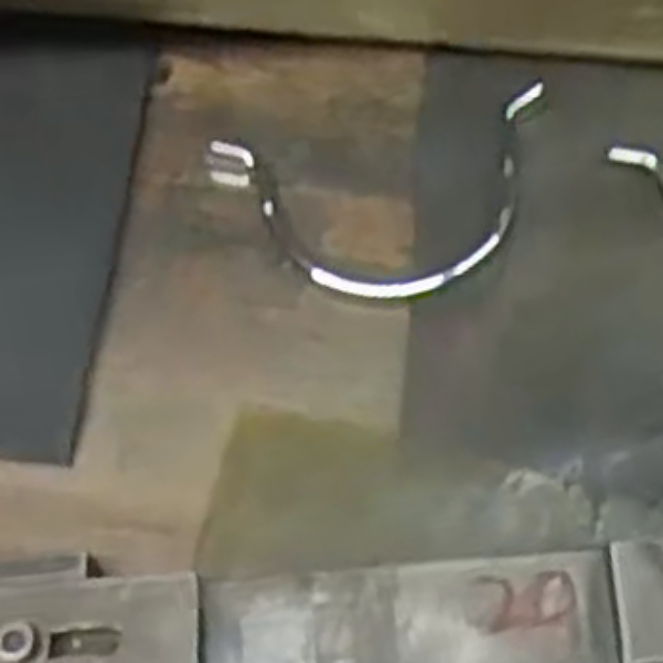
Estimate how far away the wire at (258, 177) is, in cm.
49.4
